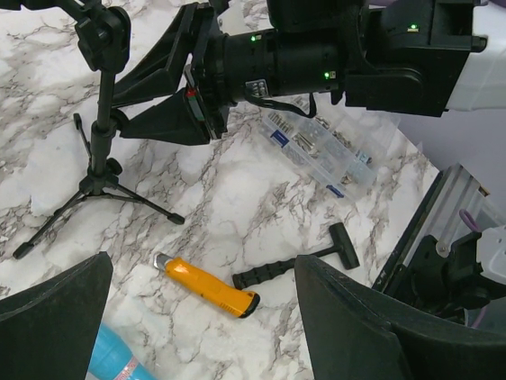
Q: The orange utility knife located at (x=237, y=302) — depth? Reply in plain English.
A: The picture puts the orange utility knife at a depth of 43.8 cm.
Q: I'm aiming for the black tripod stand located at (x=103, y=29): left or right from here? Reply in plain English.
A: The black tripod stand is positioned to the gripper's left.
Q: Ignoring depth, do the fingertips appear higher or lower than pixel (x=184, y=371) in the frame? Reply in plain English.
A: The fingertips are higher in the frame.
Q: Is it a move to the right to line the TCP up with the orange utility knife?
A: Yes.
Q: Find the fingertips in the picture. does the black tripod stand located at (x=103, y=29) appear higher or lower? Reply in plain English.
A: The black tripod stand located at (x=103, y=29) is higher in the picture.
